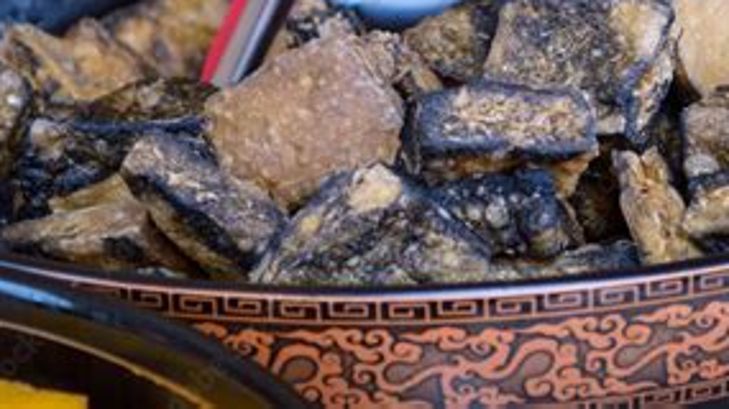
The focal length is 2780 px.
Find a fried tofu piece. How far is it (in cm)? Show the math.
Pixel: (374, 239)
Edges: (280, 239), (479, 239)
Size in pixels = 479 - 280 = 199 px
Real size: about 4.6 cm
Depth = focal length * real size / size in pixels = 2780 * 4.6 / 199 = 64.3 cm
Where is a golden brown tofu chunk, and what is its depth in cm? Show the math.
Pixel: (308, 118)
Edges: (218, 149), (395, 90)
Size in pixels = sqrt((395 - 218)^2 + (149 - 90)^2) = 187 px
Real size: about 4.6 cm
Depth = focal length * real size / size in pixels = 2780 * 4.6 / 187 = 68.4 cm
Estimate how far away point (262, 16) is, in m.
0.817
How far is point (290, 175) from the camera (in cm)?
68.8
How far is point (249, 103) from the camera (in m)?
0.691
